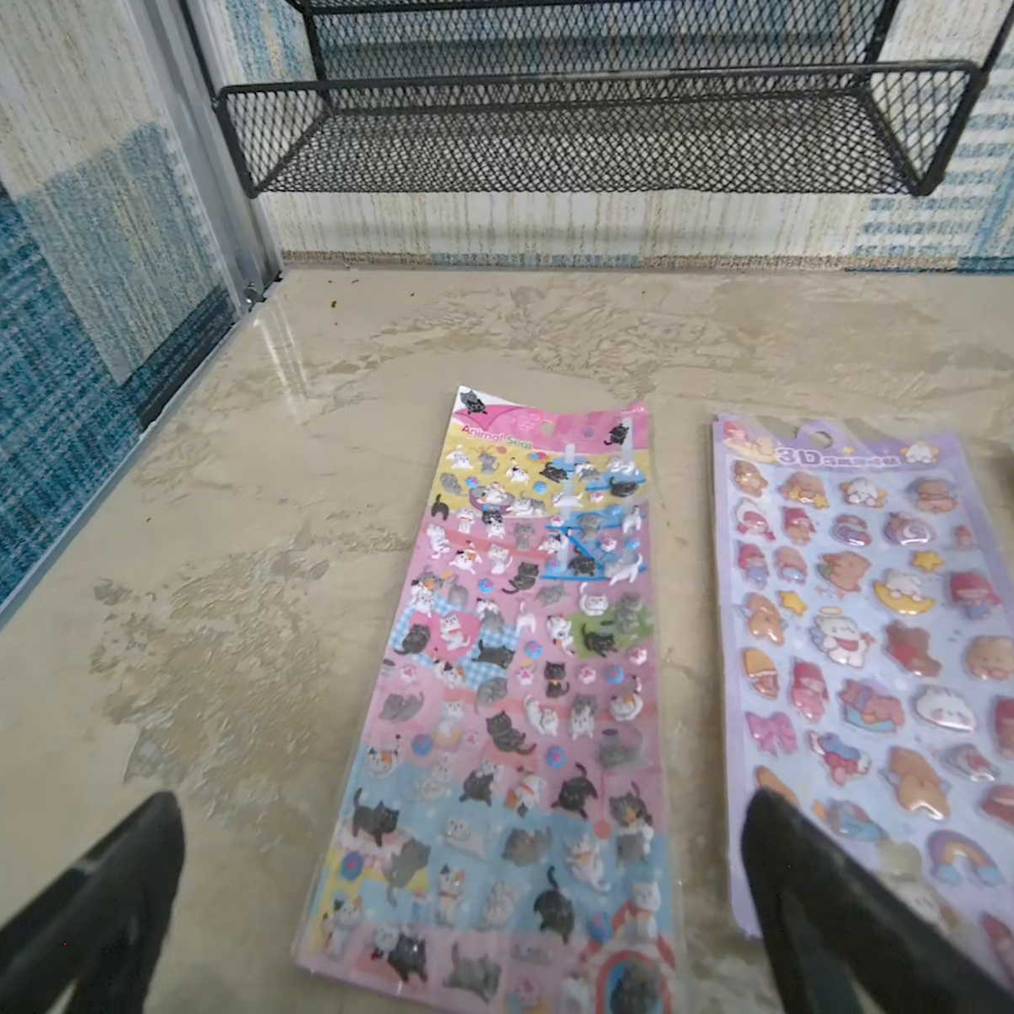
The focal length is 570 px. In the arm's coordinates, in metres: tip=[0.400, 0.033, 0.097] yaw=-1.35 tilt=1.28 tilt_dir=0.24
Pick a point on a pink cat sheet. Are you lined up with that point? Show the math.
Pink cat sheet: at (495, 874)
Spot straight below the gripper: (489, 923)
Offset right in the picture ≈ 0.002 m
Offset up in the picture ≈ 0.010 m
Picture right, in the arm's axes = (cos(yaw), sin(yaw)) = (cos(-1.35), sin(-1.35)) = (0.219, -0.976)
Picture up, in the arm's axes = (-sin(yaw), cos(yaw)) = (0.976, 0.219)
Move = offset right × picture right + offset up × picture up = 0.002 × (0.219, -0.976) + 0.010 × (0.976, 0.219) = (0.010, 0.000) m
Goal = tip + move = (0.400, 0.033) + (0.010, 0.000) = (0.410, 0.033) m
Length of the move = √(0.010² + 0.000²) = 0.010 m
Lined up (within 0.02 m)? 0.010 < 0.02, so yes
